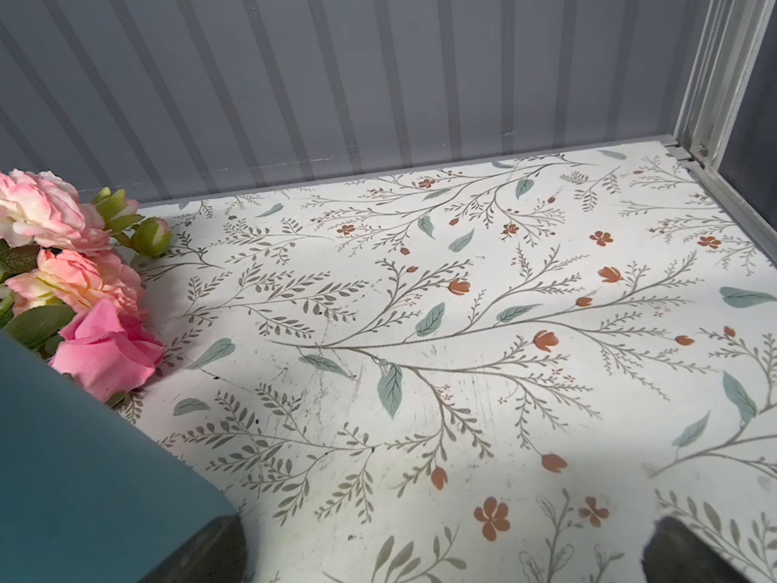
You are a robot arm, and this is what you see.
Q1. Tell me the sideways distance I'd have to cover to line up with the pink flower @ [26, 208].
Options: left 9.8 in | right 9.8 in
A1. left 9.8 in

Q2. How far must you still advance to be level with the pink flower @ [26, 208]?
Options: 3.9 in | 6.9 in | 12.1 in | 2.2 in
A2. 6.9 in

Q3. Homework: given the wrist camera view, must the robot's hand move up or down to point directly at the pink flower @ [26, 208]?
Options: up | down
A3. up

